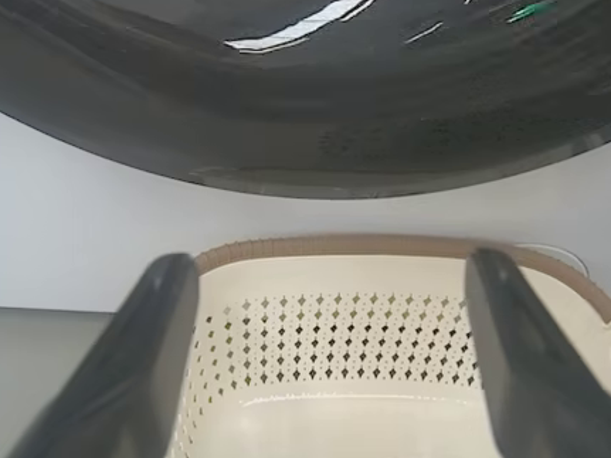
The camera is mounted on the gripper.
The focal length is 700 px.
Of the spot at pixel [167, 162] and the spot at pixel [65, 60], the camera is farther from the spot at pixel [167, 162].
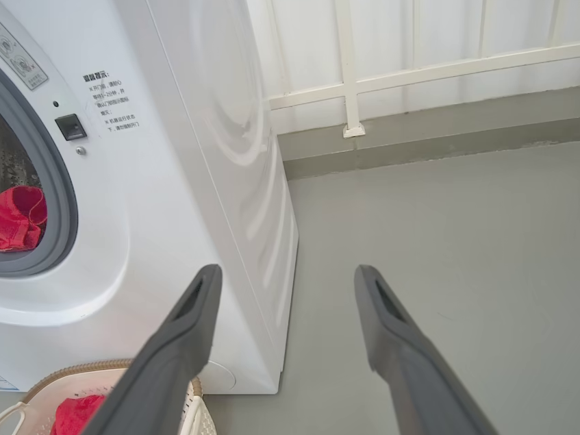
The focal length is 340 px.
Of the white railing seen at [455, 64] and the spot at pixel [413, 241], the camera is farther from the white railing seen at [455, 64].
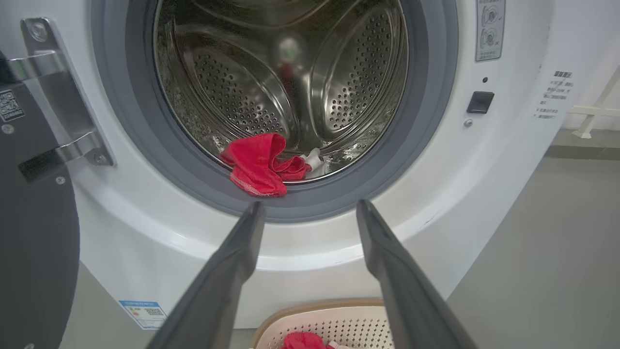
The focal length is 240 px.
Of the spot at pixel [121, 105] and the clothes seen at [256, 165], the camera is farther from the clothes seen at [256, 165].
